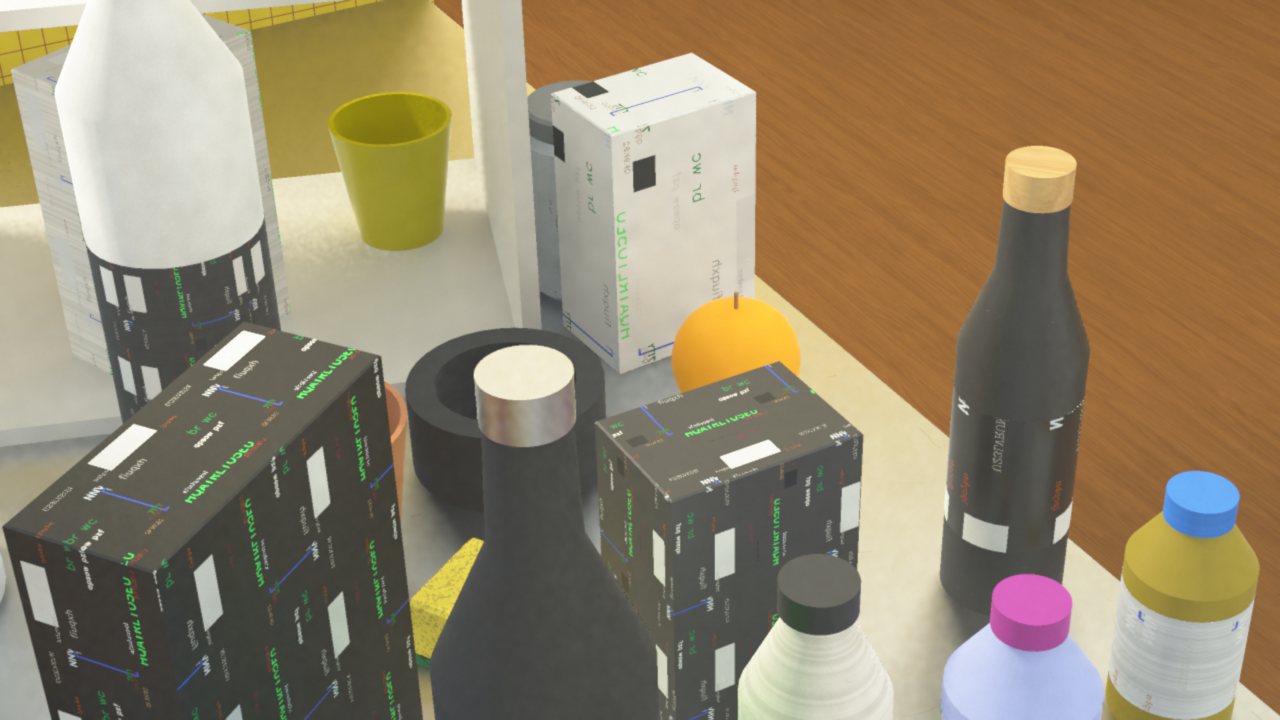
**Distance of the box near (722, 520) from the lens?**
79.2 cm

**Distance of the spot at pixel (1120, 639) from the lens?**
87.0 cm

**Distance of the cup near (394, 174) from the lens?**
120.1 cm

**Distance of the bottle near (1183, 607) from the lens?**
83.2 cm

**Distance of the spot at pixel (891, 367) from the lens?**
223.9 cm

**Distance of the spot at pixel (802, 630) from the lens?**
69.9 cm

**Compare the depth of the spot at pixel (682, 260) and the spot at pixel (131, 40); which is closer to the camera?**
the spot at pixel (131, 40)

